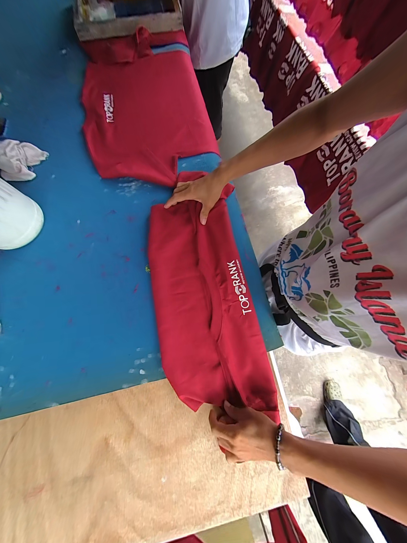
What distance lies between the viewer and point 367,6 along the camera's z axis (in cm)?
60.2

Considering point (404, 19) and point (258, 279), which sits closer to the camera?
point (258, 279)

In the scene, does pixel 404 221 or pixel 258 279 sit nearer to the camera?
pixel 404 221

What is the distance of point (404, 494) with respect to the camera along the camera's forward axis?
212mm

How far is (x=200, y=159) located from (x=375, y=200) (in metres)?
0.471

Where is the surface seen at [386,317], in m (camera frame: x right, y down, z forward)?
(0.203, 0.050, 0.194)

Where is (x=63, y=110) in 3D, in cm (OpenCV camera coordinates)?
(-45.7, -52.8, 57.3)

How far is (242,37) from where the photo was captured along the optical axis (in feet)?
2.580

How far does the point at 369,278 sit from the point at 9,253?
73.2 centimetres

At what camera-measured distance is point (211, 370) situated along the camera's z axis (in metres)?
0.388

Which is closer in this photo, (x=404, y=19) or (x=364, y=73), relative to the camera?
(x=364, y=73)

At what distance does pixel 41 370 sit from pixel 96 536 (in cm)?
32.4

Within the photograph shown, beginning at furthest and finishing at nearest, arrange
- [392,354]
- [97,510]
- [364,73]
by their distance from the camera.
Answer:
[97,510] > [364,73] > [392,354]

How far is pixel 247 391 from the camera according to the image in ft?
1.227

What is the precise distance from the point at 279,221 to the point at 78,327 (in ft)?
4.818

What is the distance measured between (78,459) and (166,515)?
0.661ft

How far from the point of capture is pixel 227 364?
1.236 ft

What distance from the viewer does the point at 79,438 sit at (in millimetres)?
366

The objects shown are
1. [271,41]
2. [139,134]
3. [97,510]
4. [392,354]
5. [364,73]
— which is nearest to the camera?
[392,354]

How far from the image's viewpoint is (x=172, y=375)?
38.2 centimetres

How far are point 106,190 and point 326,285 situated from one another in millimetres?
584

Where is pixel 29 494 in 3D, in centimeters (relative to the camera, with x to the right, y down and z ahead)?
(-33.8, 43.3, 34.0)

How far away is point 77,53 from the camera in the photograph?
0.649 m
